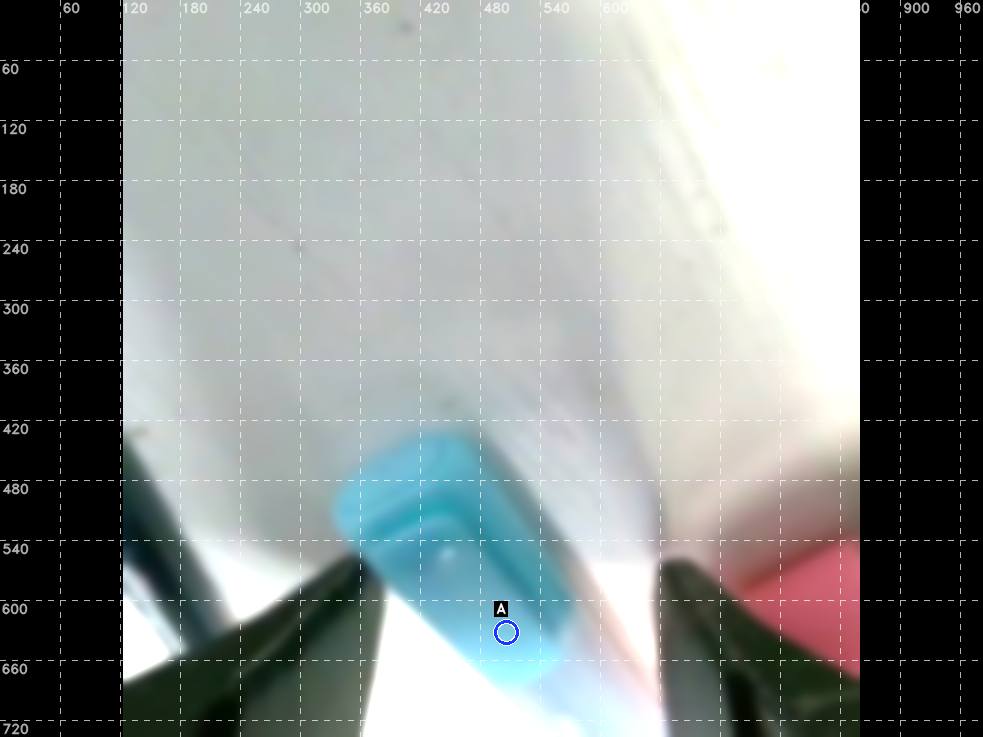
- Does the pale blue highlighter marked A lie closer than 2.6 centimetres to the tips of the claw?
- yes
